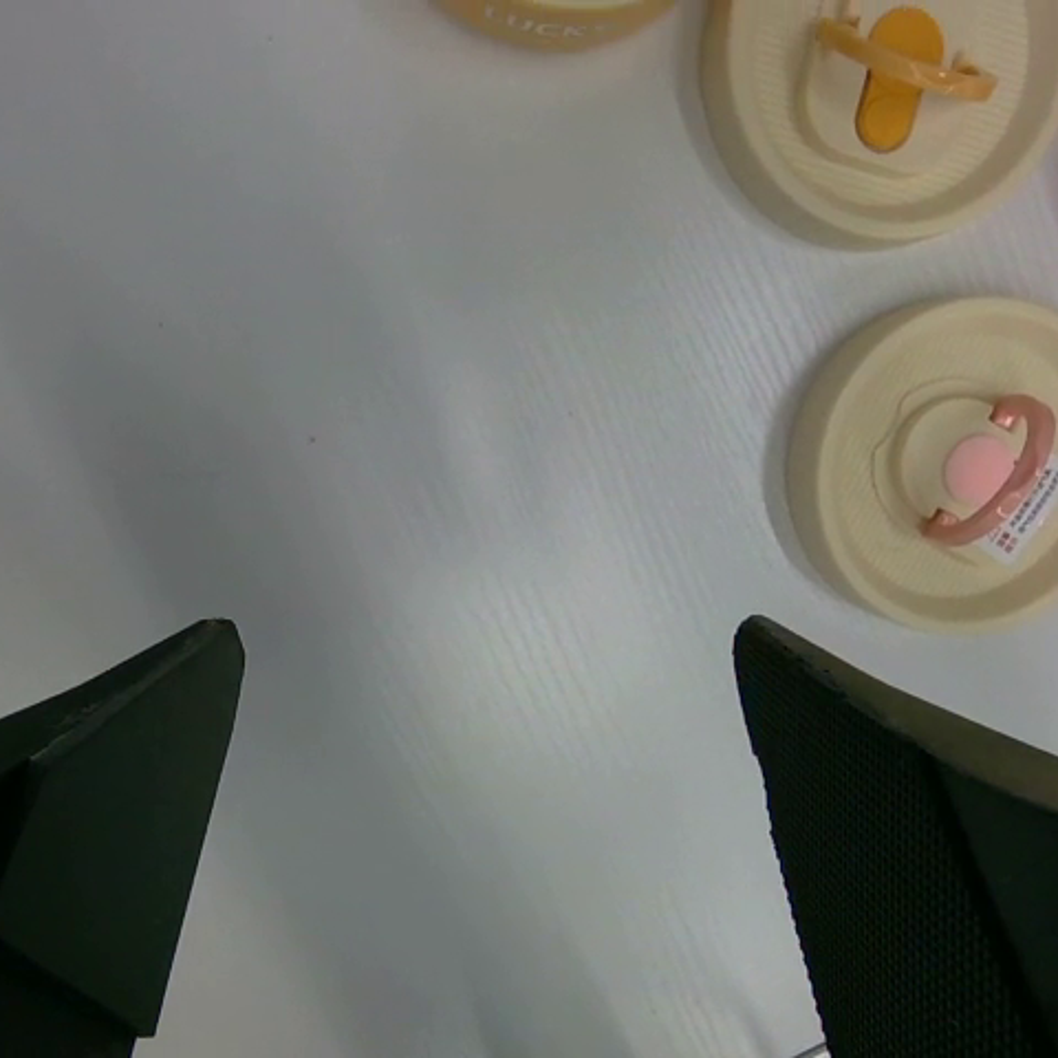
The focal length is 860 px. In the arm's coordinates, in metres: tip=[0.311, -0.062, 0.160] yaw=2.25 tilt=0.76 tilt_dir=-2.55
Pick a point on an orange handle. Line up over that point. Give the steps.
Orange handle: at (931, 76)
Spot straight below the gripper: (448, 540)
Gap right in the picture: about 0.138 m
Gap up in the picture: about 0.136 m
Picture right, in the arm's axes = (cos(yaw), sin(yaw)) = (cos(2.25), sin(2.25)) = (-0.628, 0.778)
Picture up, in the arm's axes = (-sin(yaw), cos(yaw)) = (-0.778, -0.628)
Move = gap right * picture right + gap up * picture up = 0.138 * (-0.628, 0.778) + 0.136 * (-0.778, -0.628) = (-0.192, 0.022) m
New position = tip + move = (0.311, -0.062) + (-0.192, 0.022) = (0.119, -0.040) m
Distance to move = sqrt((-0.192)^2 + 0.022^2) = 0.193 m
Already lined up (within 0.02 m)? 0.193 >= 0.02, so no
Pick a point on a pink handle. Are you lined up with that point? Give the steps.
Pink handle: at (1034, 455)
Spot straight below the gripper: (448, 540)
Gap right in the picture: about 0.177 m
Gap up in the picture: about 0.028 m
Picture right, in the arm's axes = (cos(yaw), sin(yaw)) = (cos(2.25), sin(2.25)) = (-0.628, 0.778)
Picture up, in the arm's axes = (-sin(yaw), cos(yaw)) = (-0.778, -0.628)
Move = gap right * picture right + gap up * picture up = 0.177 * (-0.628, 0.778) + 0.028 * (-0.778, -0.628) = (-0.133, 0.120) m
New position = tip + move = (0.311, -0.062) + (-0.133, 0.120) = (0.178, 0.058) m
Distance to move = sqrt((-0.133)^2 + 0.120^2) = 0.179 m
Lined up (within 0.02 m)? 0.179 >= 0.02, so no
